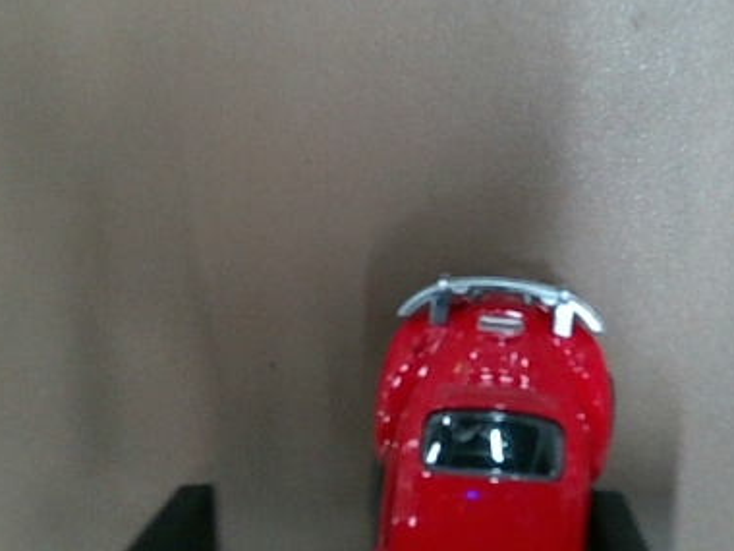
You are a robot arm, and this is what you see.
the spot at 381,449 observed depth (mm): 146
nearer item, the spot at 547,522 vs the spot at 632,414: spot at 547,522
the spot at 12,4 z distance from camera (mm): 157
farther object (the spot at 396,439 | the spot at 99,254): spot at 99,254
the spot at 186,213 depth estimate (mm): 161
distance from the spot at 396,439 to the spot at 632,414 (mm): 54
